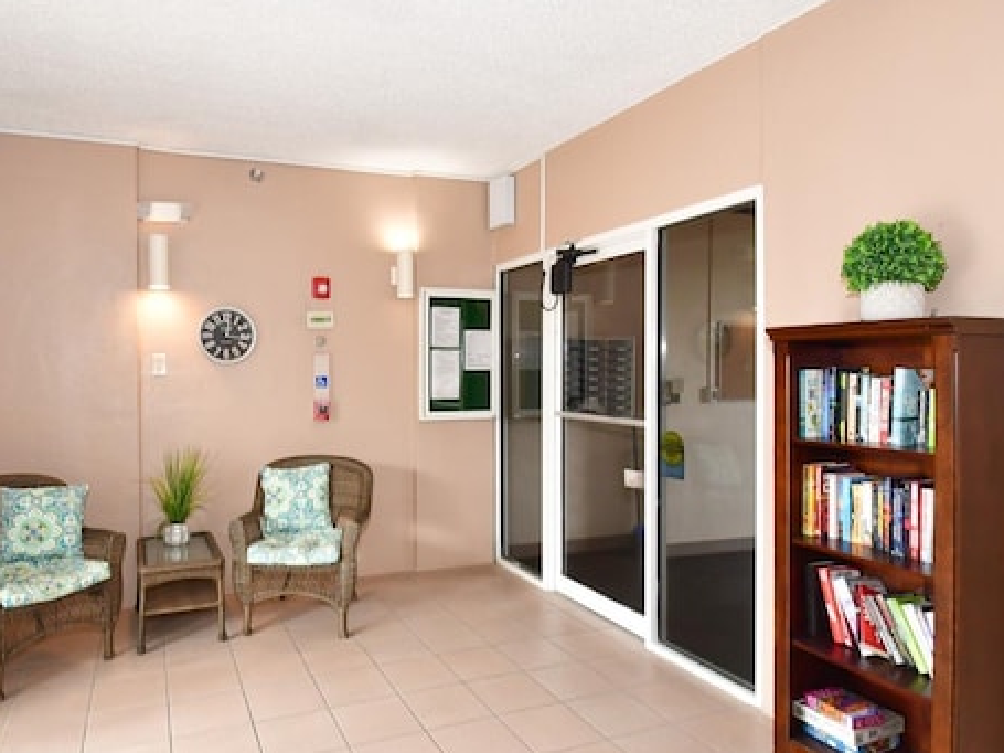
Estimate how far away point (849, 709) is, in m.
2.754
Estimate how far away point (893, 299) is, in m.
2.426
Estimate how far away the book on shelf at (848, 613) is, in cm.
271.9
